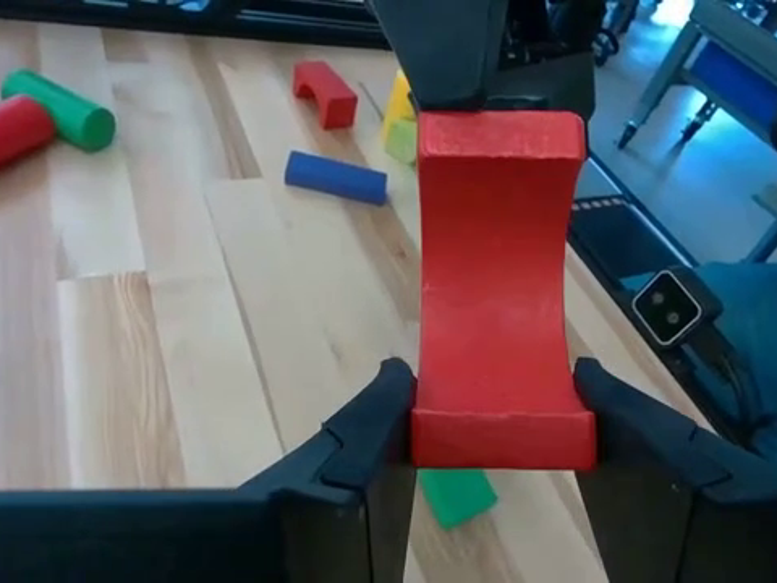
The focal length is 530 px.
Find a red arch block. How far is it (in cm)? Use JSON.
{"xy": [502, 418], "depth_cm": 8.2}
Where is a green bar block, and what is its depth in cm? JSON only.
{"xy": [84, 122], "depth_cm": 33.5}
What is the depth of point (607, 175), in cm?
227.6
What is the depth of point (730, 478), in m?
0.06
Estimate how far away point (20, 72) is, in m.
0.34
